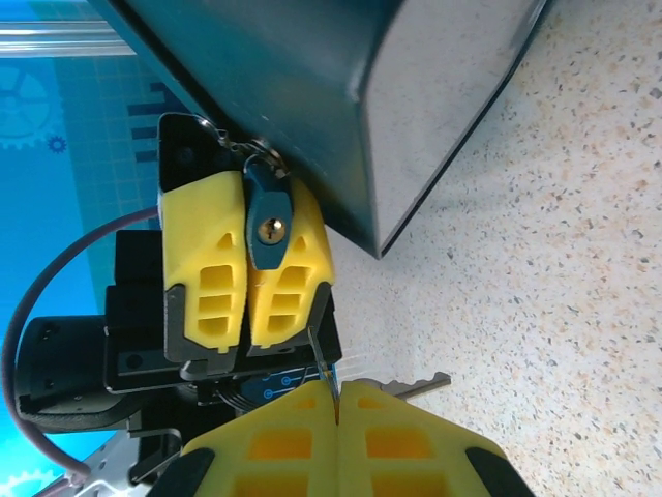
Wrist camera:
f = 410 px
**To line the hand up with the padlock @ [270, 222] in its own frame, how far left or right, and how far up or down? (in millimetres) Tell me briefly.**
Move the gripper 19mm to the left and 28mm up.

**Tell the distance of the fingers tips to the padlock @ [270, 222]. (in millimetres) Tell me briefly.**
Approximately 53mm.

